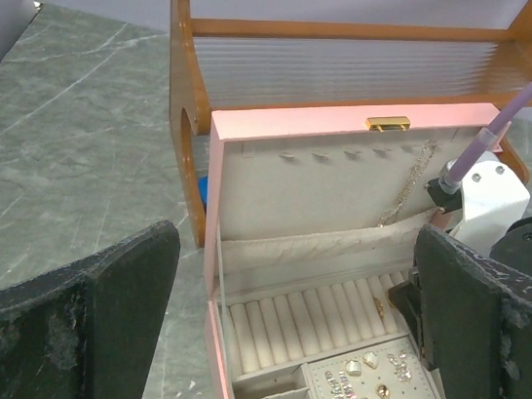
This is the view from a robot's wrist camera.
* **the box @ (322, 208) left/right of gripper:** Right.
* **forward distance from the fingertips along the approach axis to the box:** 12.4 centimeters.
